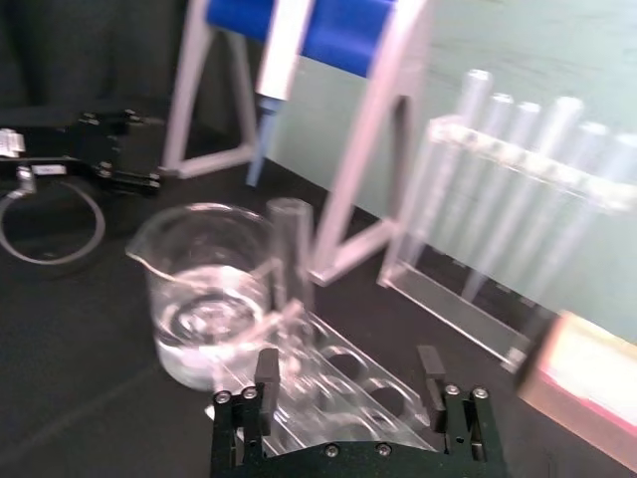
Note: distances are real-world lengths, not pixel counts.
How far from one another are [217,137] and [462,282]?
1.563ft

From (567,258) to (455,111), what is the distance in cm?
33.3

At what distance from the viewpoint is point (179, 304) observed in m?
0.25

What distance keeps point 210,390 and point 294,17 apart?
1.105 ft

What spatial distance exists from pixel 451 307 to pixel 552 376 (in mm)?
126

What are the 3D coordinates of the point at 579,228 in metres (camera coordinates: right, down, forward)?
(0.206, -0.009, 0.306)

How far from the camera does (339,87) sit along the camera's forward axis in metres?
0.86

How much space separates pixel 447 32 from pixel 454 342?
0.55m

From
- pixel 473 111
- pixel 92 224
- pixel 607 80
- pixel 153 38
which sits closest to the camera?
pixel 473 111

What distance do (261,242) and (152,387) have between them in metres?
0.14

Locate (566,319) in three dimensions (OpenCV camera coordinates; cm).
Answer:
(23.1, 7.4, 36.1)

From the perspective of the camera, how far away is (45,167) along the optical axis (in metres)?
0.34

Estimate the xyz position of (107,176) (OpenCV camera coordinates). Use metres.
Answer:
(-0.191, -0.057, 0.354)

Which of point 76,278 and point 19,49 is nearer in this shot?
point 76,278

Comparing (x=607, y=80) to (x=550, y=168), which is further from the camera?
(x=607, y=80)

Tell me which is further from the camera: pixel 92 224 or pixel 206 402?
pixel 92 224

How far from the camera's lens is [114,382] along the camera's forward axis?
0.993ft

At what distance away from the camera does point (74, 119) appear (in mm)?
658

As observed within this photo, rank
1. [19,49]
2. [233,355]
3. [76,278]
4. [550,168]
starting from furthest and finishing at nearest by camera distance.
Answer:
[19,49] > [76,278] > [550,168] > [233,355]

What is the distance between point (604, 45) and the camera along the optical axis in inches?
21.73

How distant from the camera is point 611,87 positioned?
0.56 meters

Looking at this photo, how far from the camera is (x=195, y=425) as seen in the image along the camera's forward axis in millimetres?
285

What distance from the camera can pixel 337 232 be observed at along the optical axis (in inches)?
16.00
